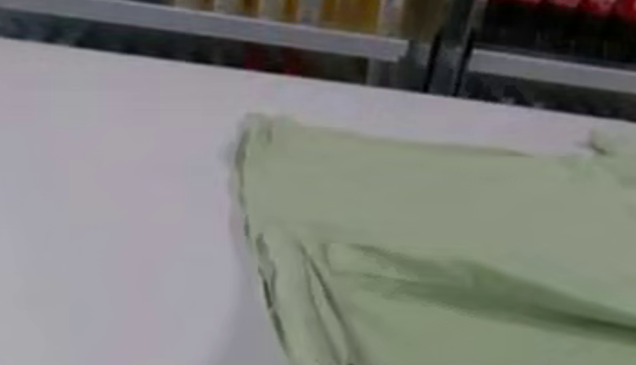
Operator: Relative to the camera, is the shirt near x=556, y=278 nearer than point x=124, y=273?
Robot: nope
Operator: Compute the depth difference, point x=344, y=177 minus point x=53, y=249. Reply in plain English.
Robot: Relative to the camera, point x=344, y=177 is deeper than point x=53, y=249 by 11.9 cm.
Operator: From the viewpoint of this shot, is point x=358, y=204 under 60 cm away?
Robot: yep
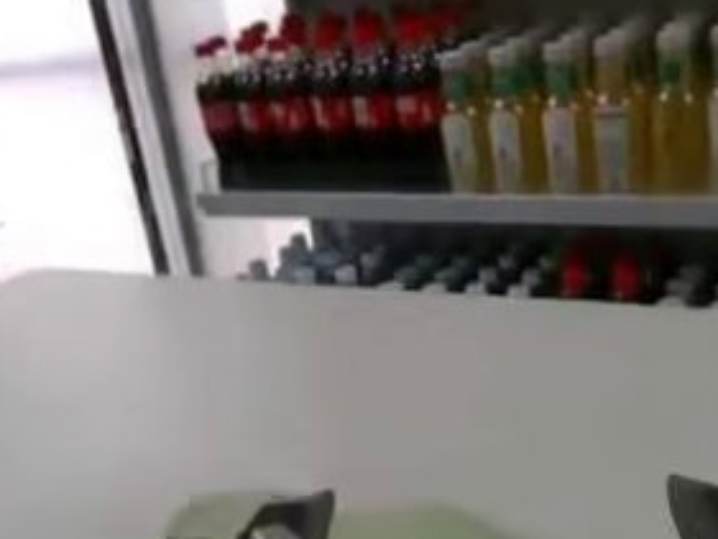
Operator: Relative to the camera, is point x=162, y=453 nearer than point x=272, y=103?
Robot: yep
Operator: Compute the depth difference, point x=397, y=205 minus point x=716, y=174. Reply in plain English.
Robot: Relative to the camera, point x=397, y=205 is deeper than point x=716, y=174 by 24.6 cm.
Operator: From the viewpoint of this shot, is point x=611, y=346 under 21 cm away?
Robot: nope
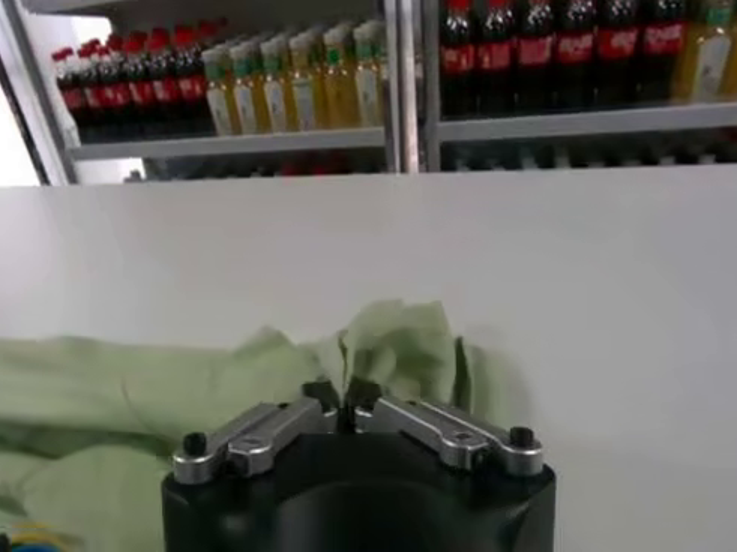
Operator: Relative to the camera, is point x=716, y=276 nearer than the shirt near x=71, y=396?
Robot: nope
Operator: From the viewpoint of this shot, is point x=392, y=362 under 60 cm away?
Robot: yep
